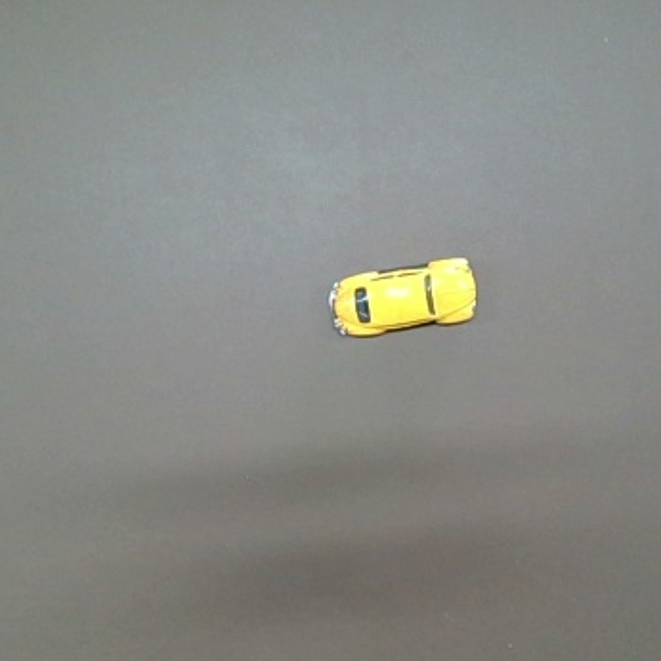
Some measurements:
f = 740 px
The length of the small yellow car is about 0.108 m.
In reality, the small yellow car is 0.044 m wide.
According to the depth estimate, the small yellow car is 0.555 m from the camera.
